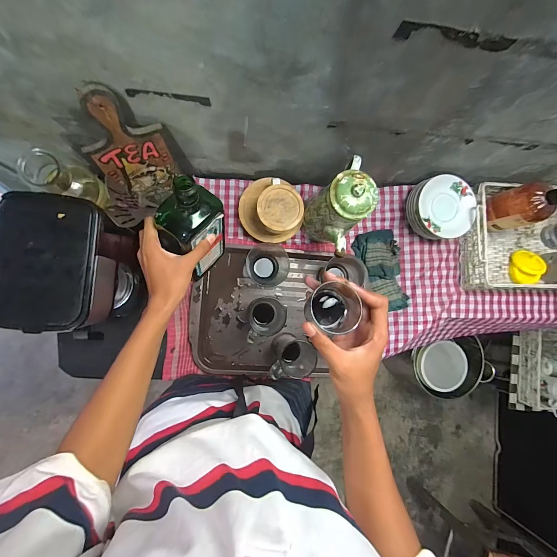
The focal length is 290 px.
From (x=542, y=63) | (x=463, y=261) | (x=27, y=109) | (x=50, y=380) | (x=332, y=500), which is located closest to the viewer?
(x=332, y=500)

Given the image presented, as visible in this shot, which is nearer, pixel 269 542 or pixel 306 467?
pixel 269 542

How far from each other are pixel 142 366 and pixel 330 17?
18.36 inches

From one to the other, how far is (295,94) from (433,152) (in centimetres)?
34.3

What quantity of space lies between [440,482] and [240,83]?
2.01m

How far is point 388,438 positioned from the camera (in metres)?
1.55

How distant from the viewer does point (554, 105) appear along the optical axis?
0.46 metres

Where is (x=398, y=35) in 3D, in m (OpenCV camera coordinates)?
(0.141, -0.285, 0.339)

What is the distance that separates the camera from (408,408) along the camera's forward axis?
1548mm

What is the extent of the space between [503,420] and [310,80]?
198.4 cm

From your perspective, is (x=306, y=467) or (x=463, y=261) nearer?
(x=306, y=467)

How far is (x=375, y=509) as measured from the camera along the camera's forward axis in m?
0.33

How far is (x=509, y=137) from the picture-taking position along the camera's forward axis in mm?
551

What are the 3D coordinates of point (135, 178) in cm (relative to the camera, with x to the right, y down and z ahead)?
(-29.2, -20.4, 59.1)

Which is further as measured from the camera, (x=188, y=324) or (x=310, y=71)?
(x=188, y=324)

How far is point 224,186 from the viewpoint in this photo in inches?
28.16

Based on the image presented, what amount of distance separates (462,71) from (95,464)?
2.185ft

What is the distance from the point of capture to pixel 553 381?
1.11 meters

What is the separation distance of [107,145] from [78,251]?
8.22 inches

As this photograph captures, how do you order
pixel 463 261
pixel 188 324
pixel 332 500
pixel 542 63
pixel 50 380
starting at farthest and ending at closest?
1. pixel 50 380
2. pixel 463 261
3. pixel 188 324
4. pixel 542 63
5. pixel 332 500

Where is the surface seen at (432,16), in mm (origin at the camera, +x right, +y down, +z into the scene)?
(168, -287, 316)

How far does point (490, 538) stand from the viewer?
151.9 centimetres

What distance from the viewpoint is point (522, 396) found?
1174 millimetres
